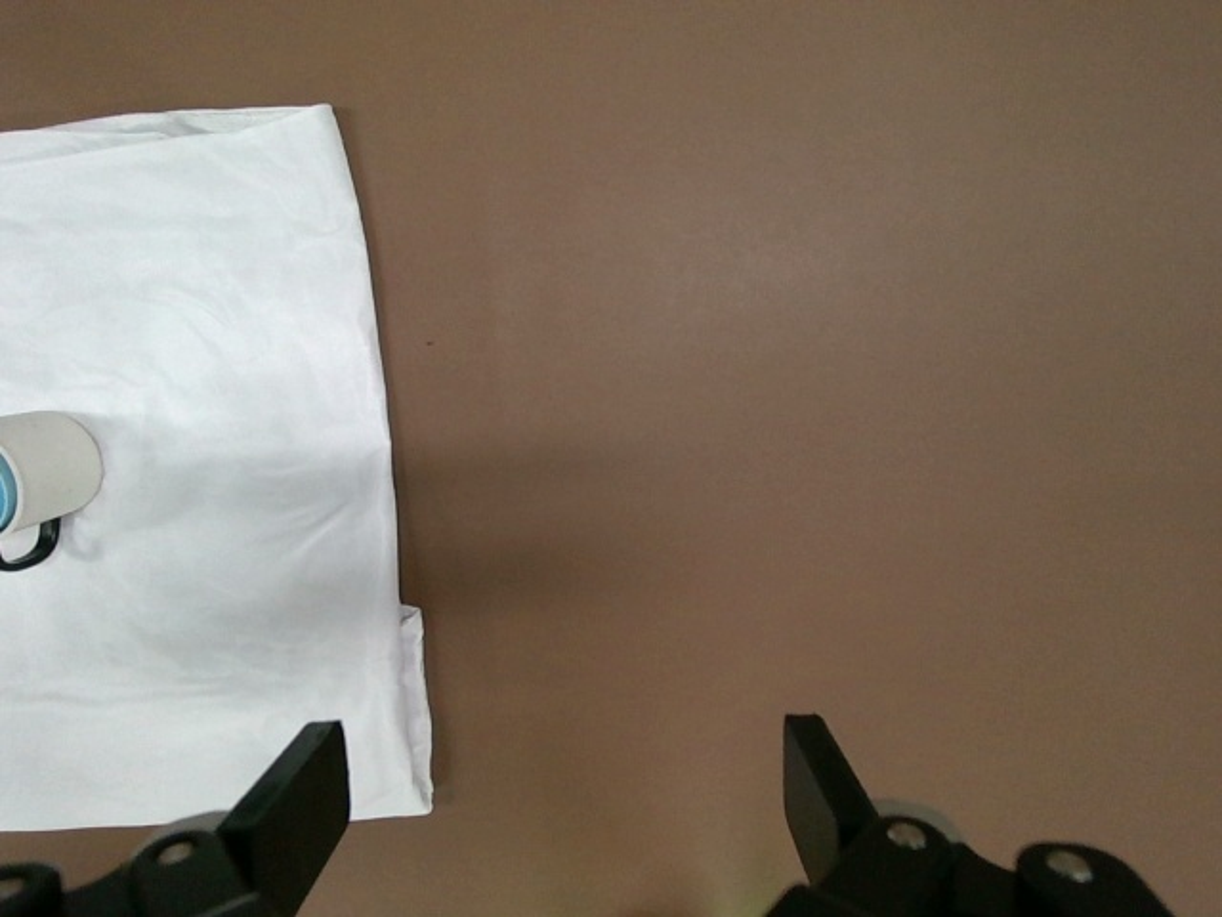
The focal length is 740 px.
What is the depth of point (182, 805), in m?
0.65
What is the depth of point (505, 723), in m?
0.66
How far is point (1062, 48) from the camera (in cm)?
55.8
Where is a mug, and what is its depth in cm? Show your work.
Location: (52, 469)
Edge pixels: (52, 411), (52, 551)
Apparent size = 551 − 411 = 140 px
Physical size ≈ 11.6 cm
Distance = focal length × physical size / apparent size = 740 × 11.6 / 140 = 61.3 cm
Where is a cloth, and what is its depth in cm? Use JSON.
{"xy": [210, 480], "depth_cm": 62.0}
